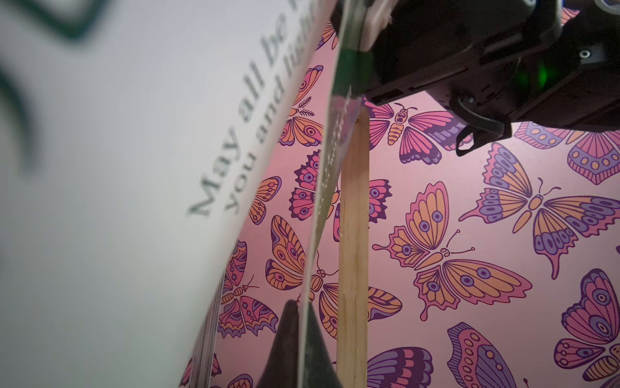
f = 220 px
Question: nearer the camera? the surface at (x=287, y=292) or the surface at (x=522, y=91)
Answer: The surface at (x=522, y=91), it seems.

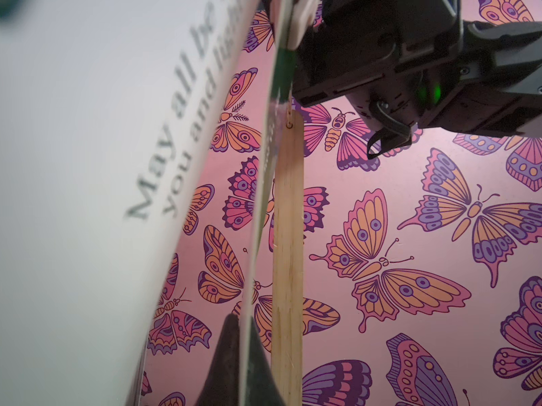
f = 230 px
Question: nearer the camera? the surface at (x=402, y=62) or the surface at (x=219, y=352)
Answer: The surface at (x=219, y=352), it seems.

